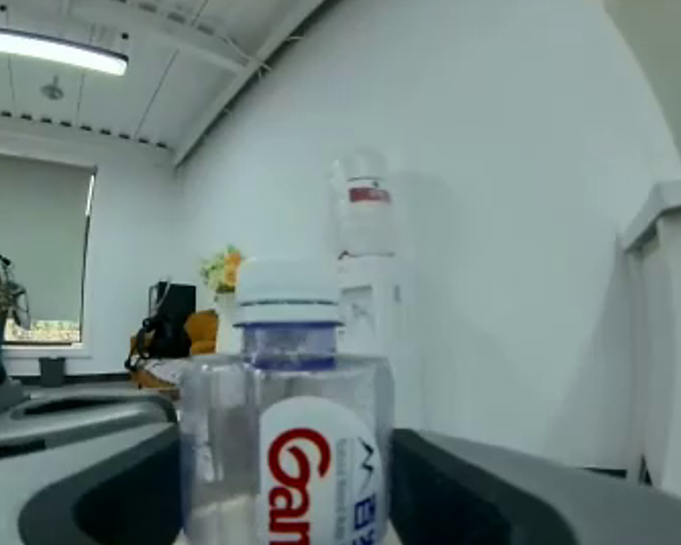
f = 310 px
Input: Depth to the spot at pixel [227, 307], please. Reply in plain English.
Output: The distance between the camera and the spot at pixel [227, 307] comes out to 60.5 centimetres.
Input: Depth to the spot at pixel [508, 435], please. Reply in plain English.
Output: The distance between the camera and the spot at pixel [508, 435] comes out to 98.9 centimetres.
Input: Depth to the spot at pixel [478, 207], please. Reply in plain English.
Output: The distance between the camera and the spot at pixel [478, 207] comes out to 115.9 centimetres.
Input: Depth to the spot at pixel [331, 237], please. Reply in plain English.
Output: The distance between the camera and the spot at pixel [331, 237] comes out to 169.1 centimetres.
